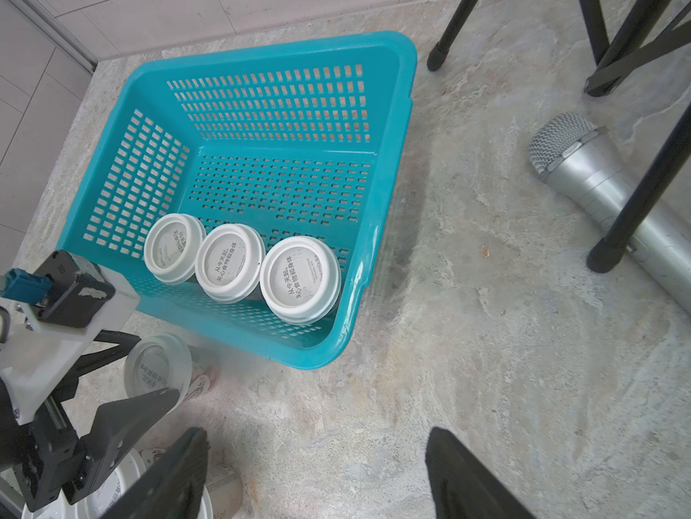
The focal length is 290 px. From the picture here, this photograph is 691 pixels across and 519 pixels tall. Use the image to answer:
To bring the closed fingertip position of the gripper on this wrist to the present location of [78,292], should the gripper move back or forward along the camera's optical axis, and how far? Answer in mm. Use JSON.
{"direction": "forward", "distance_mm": 65}

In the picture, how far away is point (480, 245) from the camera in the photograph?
0.294m

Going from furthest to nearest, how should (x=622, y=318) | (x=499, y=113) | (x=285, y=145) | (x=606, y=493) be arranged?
1. (x=285, y=145)
2. (x=499, y=113)
3. (x=622, y=318)
4. (x=606, y=493)

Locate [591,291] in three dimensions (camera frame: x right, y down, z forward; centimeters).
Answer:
(20.1, 2.5, 26.1)

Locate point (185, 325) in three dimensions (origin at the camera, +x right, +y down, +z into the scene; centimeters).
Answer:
(-13.5, 5.2, 22.8)

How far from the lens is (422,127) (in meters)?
0.347

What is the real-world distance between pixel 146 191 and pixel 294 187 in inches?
7.80

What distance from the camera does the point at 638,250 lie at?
0.242 metres

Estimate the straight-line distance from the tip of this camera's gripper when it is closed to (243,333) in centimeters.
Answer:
13.7

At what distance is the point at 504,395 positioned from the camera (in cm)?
25.3

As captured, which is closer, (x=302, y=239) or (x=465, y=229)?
(x=302, y=239)

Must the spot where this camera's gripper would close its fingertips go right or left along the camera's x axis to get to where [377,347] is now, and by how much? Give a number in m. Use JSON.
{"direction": "right", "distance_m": 0.039}

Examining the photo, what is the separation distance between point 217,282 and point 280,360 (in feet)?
0.385

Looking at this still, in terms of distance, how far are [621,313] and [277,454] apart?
0.323 meters

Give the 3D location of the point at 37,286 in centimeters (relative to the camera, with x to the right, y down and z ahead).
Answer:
(-18.2, 1.4, 15.3)

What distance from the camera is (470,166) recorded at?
319mm

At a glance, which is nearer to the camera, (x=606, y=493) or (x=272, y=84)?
(x=606, y=493)

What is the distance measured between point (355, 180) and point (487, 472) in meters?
0.303

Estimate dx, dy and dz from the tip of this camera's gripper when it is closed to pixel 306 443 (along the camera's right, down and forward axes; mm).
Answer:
(-30, 115, 186)

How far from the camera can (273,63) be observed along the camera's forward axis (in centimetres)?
29.1

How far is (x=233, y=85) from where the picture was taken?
0.325 metres

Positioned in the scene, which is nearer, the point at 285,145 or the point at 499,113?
the point at 499,113

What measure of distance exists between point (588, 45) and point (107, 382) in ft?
2.197

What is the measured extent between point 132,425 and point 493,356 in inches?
11.83

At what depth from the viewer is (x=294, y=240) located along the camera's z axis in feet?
0.819

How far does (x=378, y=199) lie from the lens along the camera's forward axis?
0.217 meters

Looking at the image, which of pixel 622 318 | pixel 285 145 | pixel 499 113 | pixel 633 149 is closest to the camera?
pixel 622 318
